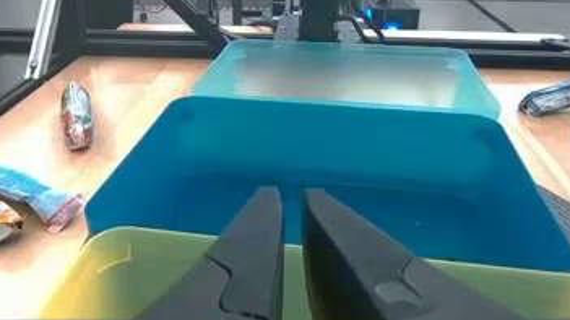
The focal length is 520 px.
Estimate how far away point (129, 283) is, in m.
0.273
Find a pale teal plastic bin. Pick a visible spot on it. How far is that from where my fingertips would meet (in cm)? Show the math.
Where the fingertips would meet: pixel (297, 218), depth ≈ 10.9 cm
Pale teal plastic bin: pixel (414, 77), depth ≈ 49.0 cm
Ahead = object depth - fingertip depth = 49.0 - 10.9 = 38.1 cm
Right of the fingertips ≈ 14.8 cm
Down from the fingertips ≈ -6.7 cm
Straight-line distance = √(ahead² + right² + down²) = √(38.1² + 14.8² + (-6.7)²) = 41.4 cm
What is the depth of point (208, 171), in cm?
45.3
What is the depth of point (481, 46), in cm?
74.7
